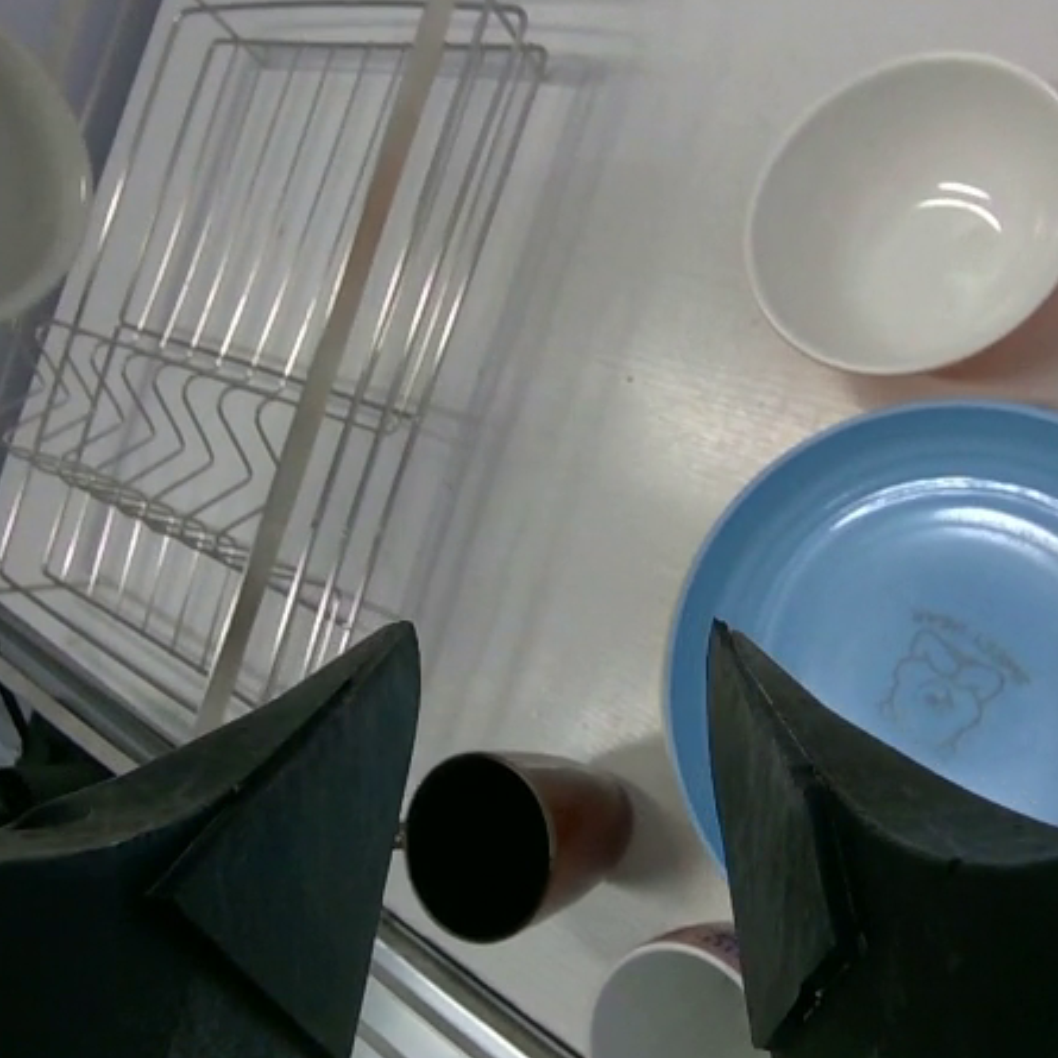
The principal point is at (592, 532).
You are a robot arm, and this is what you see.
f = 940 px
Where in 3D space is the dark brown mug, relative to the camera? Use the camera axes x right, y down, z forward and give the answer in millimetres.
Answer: (-32, 122, 378)
